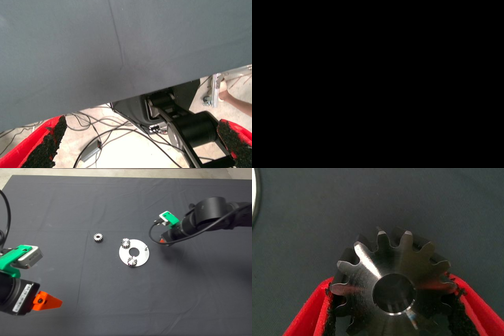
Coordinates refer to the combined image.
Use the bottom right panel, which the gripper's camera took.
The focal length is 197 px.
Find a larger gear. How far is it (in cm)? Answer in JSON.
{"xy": [394, 291], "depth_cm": 7.6}
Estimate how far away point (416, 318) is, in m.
0.076
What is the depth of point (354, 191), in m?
0.152
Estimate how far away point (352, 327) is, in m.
0.076
